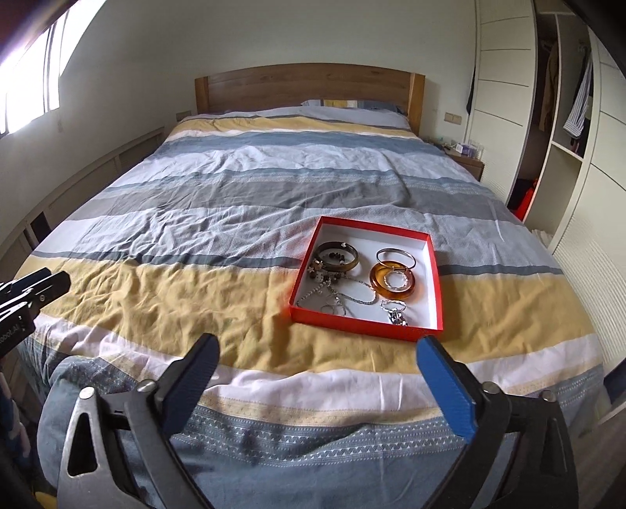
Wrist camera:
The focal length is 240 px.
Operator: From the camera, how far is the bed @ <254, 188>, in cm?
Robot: Approx. 61.1 cm
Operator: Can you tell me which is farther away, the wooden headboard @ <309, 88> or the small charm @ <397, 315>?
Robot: The wooden headboard
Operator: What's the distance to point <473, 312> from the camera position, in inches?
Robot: Approx. 12.6 in
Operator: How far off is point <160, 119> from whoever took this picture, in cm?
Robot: Approx. 158.5 cm
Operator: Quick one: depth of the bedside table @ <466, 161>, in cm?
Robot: Approx. 146.1 cm
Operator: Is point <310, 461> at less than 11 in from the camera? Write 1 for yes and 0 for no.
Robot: 1
